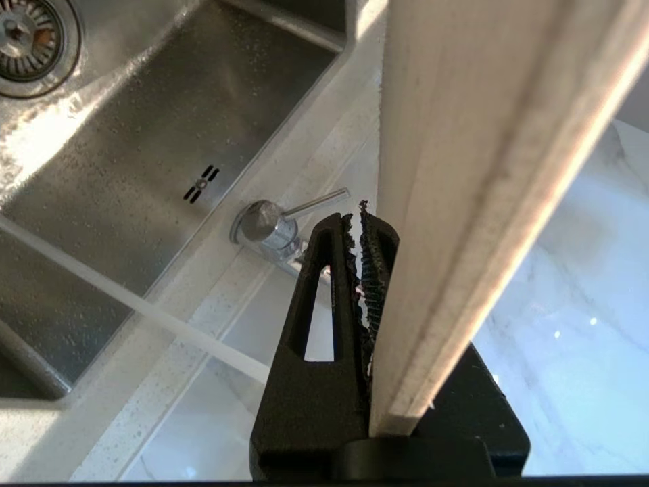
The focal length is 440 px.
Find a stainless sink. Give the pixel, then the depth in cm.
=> (105, 170), 56.6 centimeters
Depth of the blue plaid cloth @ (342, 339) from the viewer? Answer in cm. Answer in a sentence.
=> I don't see any blue plaid cloth in this image.
